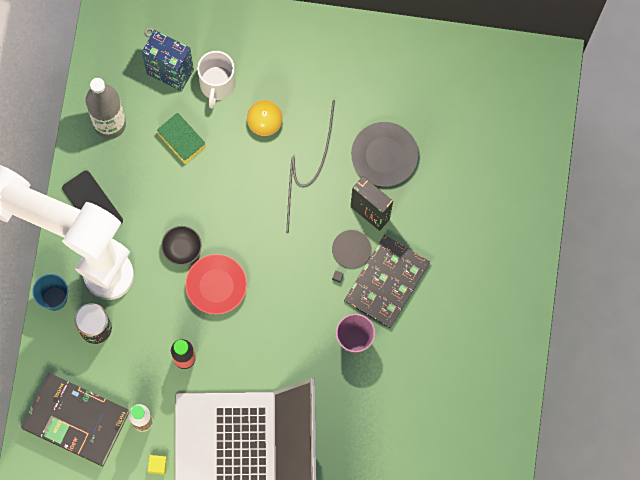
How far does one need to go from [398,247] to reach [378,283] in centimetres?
9.7

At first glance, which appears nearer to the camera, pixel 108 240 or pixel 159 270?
pixel 108 240

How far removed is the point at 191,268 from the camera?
14.921 feet

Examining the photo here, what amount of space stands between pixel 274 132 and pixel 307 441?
755 millimetres

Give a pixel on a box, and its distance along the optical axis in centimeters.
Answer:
[168,60], 451.1 centimeters

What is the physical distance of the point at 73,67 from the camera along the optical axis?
4.678 metres

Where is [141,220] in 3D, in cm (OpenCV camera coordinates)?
(-41.4, -4.5, 459.6)

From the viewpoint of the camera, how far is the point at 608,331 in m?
5.174

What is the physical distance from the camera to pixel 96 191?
15.097ft

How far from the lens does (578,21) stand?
459.2cm

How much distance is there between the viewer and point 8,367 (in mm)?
5134

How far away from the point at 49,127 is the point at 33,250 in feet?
1.108

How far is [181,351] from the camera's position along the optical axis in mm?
4376

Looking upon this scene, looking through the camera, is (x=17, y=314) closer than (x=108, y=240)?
No

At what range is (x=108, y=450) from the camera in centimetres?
443.7

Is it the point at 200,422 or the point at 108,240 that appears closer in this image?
the point at 108,240

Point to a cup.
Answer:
(355, 333)

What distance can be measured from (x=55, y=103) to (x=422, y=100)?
44.80 inches

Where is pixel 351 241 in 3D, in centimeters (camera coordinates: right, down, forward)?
(7.3, 0.3, 458.6)
